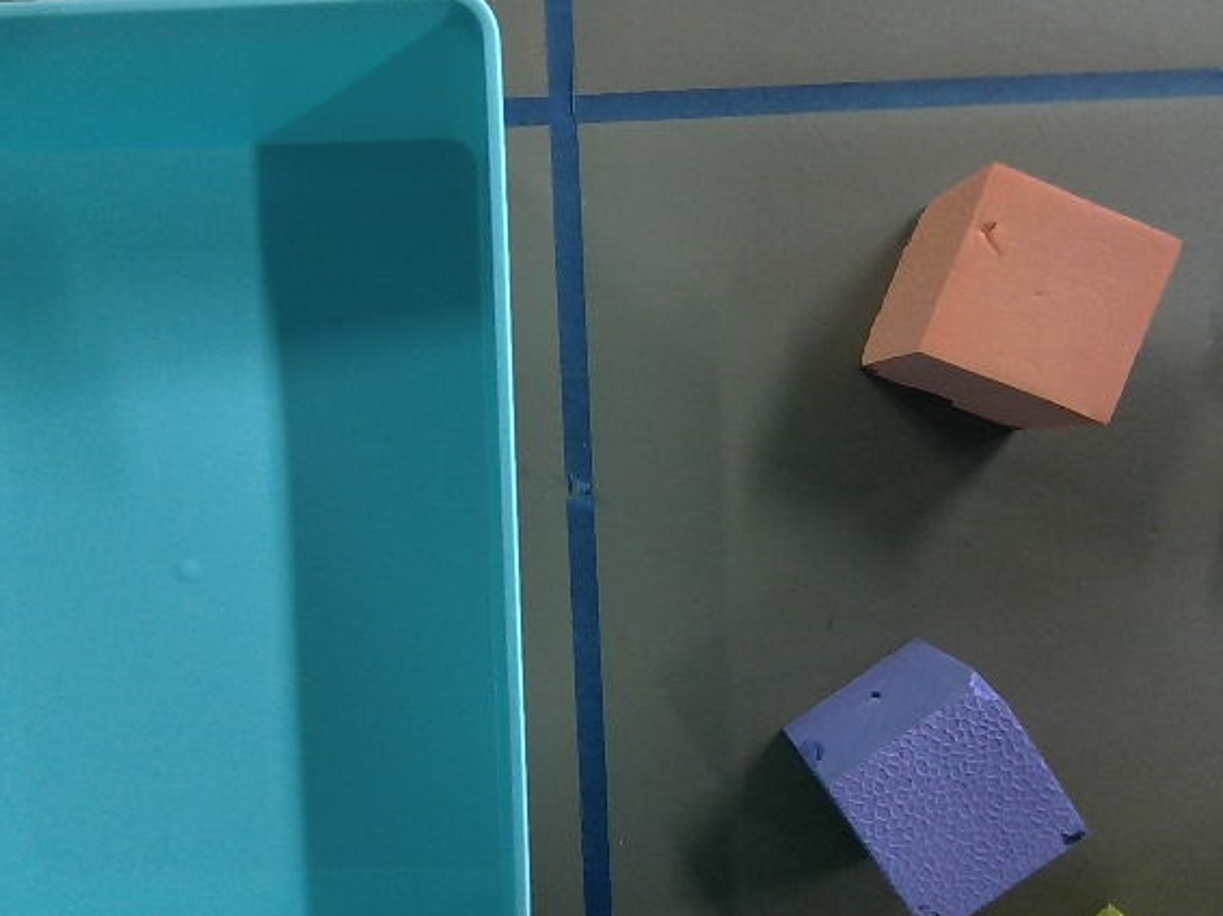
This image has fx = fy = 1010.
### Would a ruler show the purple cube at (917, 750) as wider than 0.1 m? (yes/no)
No.

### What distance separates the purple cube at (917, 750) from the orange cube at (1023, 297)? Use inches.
~6 in.

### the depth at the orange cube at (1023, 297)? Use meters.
~0.30 m.

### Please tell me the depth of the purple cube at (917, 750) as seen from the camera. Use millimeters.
~309 mm.

